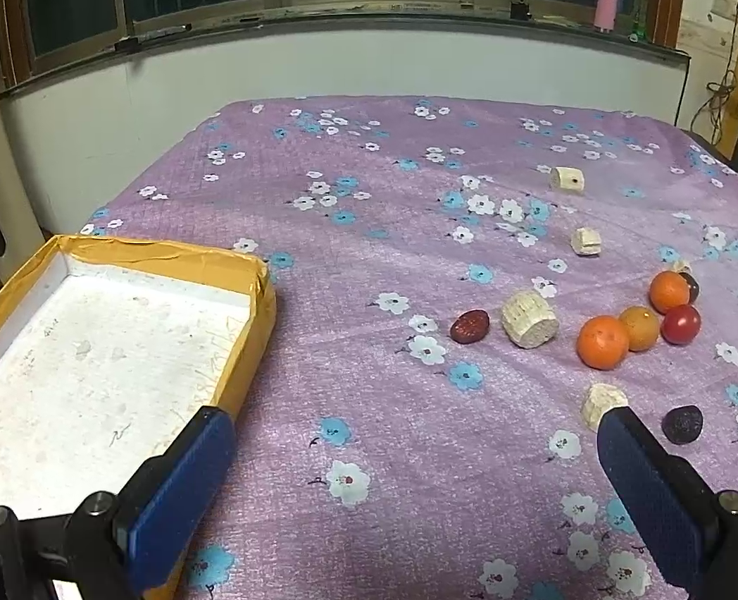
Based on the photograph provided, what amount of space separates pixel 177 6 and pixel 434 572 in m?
1.75

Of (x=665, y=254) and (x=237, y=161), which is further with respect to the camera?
(x=237, y=161)

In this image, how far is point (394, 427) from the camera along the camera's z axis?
8.85 inches

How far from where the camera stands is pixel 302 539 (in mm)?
180

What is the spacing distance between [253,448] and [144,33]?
1.62 metres

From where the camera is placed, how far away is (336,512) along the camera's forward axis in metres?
0.19

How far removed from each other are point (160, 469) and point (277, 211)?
33.9cm

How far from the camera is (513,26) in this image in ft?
3.37

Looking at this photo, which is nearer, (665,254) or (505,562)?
(505,562)

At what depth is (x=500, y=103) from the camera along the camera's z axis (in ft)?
2.06

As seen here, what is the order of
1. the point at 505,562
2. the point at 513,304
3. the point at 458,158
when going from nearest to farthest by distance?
the point at 505,562
the point at 513,304
the point at 458,158

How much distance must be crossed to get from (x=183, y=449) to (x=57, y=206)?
207.2cm

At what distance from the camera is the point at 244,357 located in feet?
0.75

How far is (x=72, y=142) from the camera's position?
136.4 cm

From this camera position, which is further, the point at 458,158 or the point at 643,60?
the point at 643,60

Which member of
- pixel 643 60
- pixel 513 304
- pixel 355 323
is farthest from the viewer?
pixel 643 60

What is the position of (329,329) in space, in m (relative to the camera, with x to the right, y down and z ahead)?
(-0.026, 0.019, 0.282)

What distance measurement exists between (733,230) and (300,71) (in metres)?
1.22

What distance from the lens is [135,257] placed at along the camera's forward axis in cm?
30.0

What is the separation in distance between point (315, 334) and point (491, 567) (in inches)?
6.90

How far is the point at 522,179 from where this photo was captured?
17.15 inches

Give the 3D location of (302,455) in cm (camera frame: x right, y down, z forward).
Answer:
(-3.6, 8.0, 21.4)

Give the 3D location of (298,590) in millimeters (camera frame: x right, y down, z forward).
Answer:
(-34, 128, 160)
